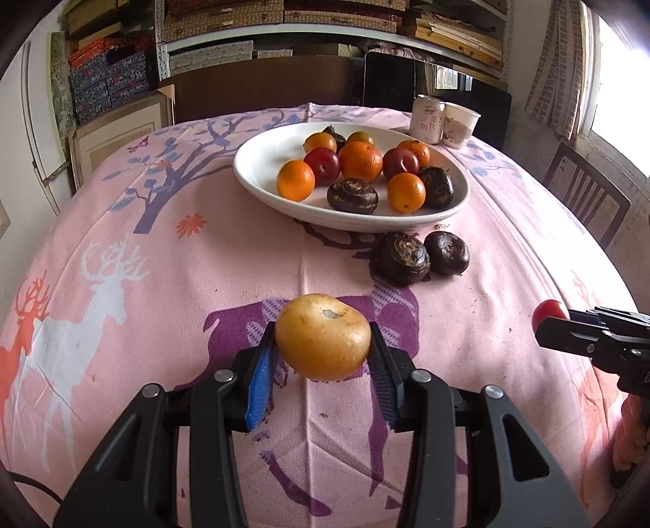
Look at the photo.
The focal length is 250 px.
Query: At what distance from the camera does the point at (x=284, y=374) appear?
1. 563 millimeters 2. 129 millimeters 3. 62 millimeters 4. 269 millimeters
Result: 2. 129 millimeters
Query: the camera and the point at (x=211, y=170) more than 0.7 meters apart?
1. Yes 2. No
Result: 2. No
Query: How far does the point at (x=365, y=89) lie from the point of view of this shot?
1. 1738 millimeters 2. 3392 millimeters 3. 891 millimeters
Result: 3. 891 millimeters
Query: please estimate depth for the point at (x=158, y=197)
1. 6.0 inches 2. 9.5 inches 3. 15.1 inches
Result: 2. 9.5 inches
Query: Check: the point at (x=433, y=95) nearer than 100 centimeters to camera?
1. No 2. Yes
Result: 1. No
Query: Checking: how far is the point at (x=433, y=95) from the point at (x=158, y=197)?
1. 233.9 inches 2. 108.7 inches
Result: 2. 108.7 inches
